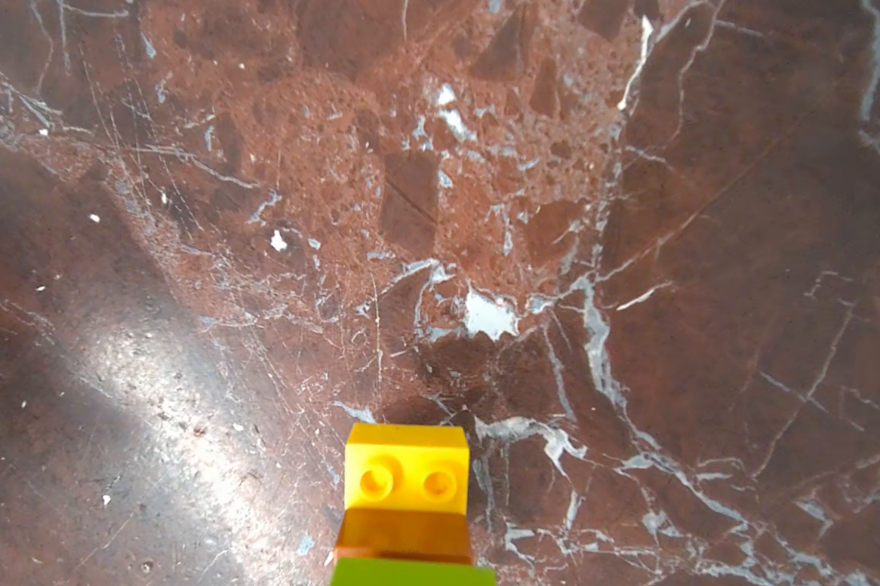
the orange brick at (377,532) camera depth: 0.12 m
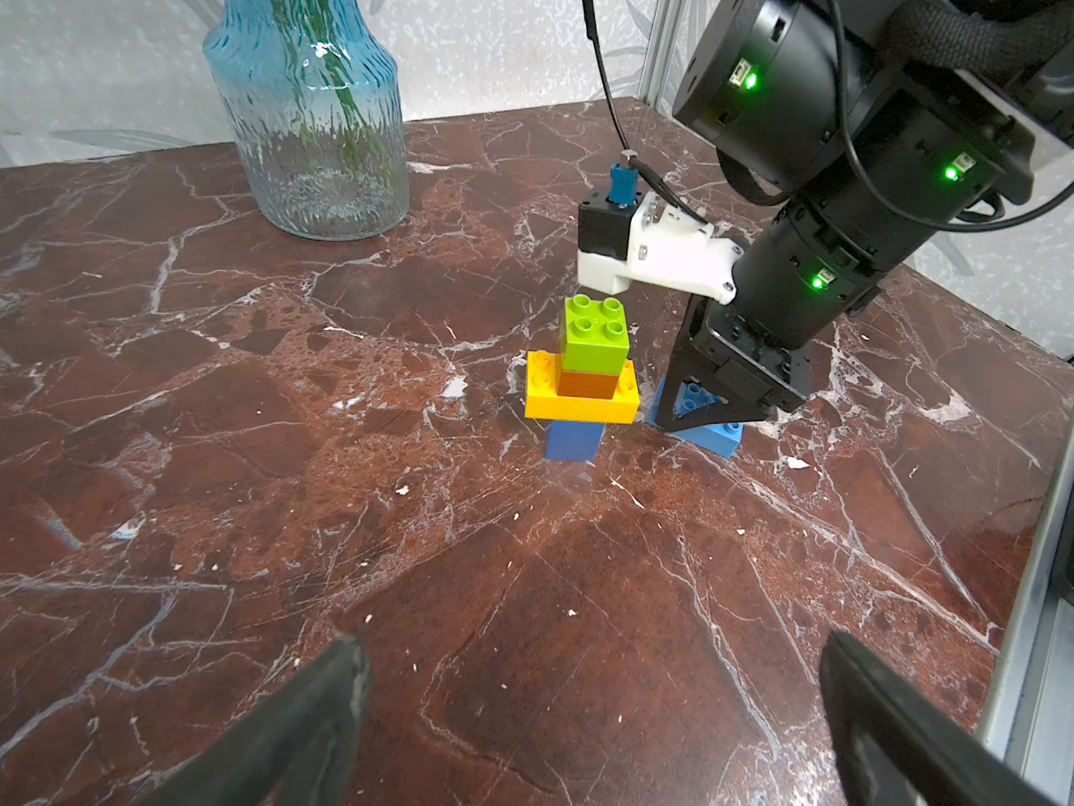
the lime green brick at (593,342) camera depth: 0.23 m
